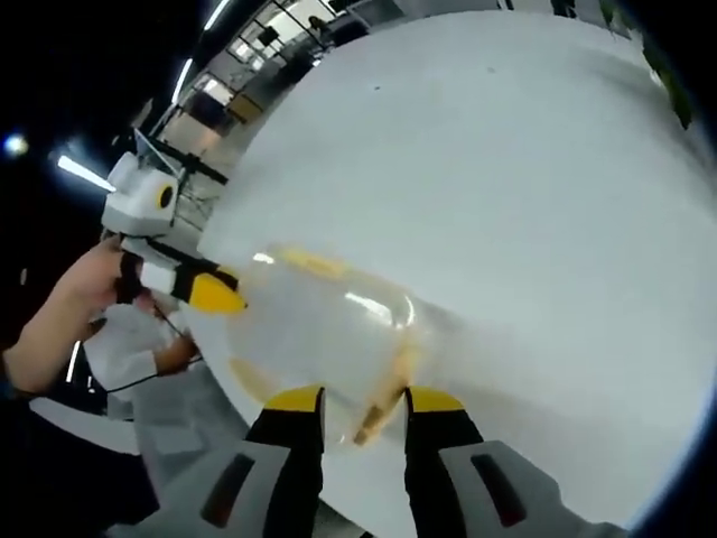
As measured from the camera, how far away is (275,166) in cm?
43.8

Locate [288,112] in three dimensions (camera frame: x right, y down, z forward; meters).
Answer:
(-0.218, -0.485, 0.555)

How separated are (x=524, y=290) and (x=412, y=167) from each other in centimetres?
17.4

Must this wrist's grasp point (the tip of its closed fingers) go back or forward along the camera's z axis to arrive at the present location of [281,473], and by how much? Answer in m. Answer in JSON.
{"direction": "back", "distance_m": 0.083}

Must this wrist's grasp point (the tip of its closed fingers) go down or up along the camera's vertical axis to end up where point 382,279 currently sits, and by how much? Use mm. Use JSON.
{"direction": "up", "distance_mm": 52}

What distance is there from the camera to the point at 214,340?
14.47 inches

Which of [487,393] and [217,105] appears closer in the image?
[487,393]

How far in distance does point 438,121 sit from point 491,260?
196mm

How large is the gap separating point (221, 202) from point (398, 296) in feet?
2.069

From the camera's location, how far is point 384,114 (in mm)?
301

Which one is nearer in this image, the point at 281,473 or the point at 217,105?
the point at 281,473

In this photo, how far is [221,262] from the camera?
1.425ft

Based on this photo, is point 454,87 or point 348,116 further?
point 348,116

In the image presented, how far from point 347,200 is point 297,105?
1.668 feet

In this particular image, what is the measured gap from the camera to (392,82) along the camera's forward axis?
1.073 feet

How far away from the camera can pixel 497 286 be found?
0.163 m

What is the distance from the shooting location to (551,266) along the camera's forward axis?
14.1 cm

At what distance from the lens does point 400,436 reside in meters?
0.166

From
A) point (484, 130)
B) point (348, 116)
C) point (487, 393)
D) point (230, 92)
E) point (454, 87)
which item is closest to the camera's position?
point (487, 393)

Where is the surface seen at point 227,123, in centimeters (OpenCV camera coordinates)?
(-310.3, -352.9, 398.1)

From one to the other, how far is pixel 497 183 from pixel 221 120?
6.057 meters

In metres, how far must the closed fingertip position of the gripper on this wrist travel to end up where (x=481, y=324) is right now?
0.088

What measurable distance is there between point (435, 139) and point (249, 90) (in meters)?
5.030

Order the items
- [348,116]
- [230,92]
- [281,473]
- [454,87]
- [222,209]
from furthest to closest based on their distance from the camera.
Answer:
[230,92] > [222,209] > [348,116] > [454,87] > [281,473]

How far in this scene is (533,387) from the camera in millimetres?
125

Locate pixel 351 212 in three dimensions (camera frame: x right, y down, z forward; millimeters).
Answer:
(-13, -75, 269)

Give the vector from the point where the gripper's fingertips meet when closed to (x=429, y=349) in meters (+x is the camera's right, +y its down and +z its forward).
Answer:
(0.043, 0.003, 0.051)
